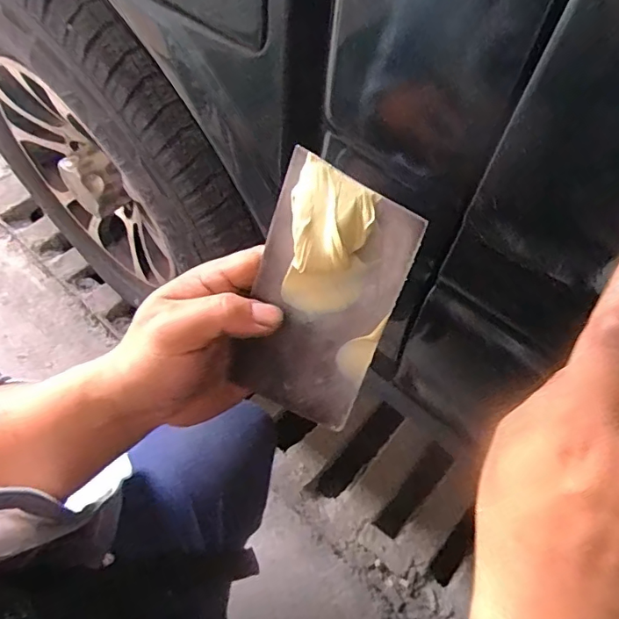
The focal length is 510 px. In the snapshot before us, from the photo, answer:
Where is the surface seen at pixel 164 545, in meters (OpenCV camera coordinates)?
(-0.146, 0.238, 0.531)

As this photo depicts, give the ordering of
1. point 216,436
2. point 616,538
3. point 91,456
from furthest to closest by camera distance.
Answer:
point 216,436 > point 91,456 > point 616,538

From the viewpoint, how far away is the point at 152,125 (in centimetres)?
53.8

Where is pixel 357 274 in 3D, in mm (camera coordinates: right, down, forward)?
(25, -18, 262)

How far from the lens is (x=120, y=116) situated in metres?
0.54

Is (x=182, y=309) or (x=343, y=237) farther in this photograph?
(x=182, y=309)

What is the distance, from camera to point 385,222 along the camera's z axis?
24.8 centimetres

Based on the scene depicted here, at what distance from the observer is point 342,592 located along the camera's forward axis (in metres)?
0.83

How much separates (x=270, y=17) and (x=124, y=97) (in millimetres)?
285

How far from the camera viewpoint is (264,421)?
0.67 m

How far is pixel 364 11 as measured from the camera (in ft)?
1.39

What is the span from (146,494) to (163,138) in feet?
1.23

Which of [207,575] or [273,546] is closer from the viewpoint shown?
[207,575]

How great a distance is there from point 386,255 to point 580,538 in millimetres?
142

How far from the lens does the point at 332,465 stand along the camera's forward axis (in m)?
0.98

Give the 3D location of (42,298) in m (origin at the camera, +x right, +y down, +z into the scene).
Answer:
(-0.553, -0.023, 1.078)

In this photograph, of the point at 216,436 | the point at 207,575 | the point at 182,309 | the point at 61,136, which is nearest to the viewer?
the point at 182,309

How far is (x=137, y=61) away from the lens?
0.51 m

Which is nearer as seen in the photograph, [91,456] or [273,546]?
[91,456]

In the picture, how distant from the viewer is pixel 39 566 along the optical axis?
1.450ft

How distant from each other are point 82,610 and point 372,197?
0.44 meters

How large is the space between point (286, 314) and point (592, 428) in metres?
0.15

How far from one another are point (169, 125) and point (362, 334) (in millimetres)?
382
